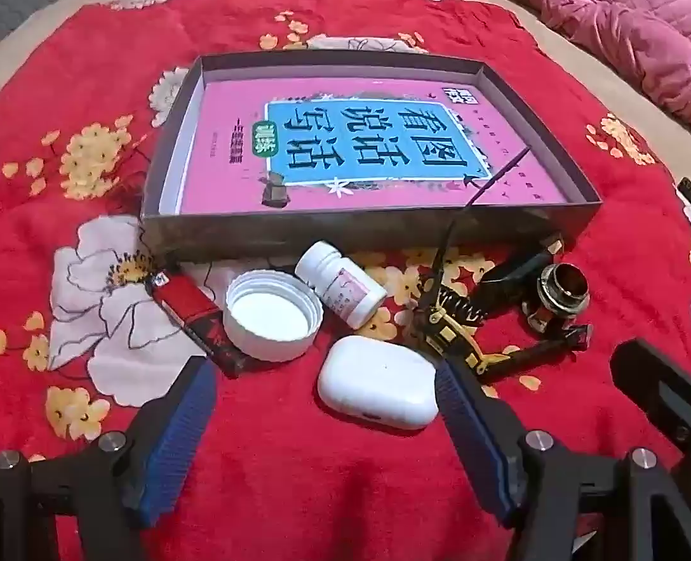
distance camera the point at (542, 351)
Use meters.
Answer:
I'd say 0.199m.
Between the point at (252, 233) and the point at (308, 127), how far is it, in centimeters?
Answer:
Approximately 13.2cm.
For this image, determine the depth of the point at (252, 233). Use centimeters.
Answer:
I'd say 20.8cm.
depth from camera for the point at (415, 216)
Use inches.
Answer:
I'd say 8.5in.
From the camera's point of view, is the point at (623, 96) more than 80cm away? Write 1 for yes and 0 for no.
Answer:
0
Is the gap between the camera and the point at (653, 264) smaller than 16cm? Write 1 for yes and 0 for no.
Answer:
0
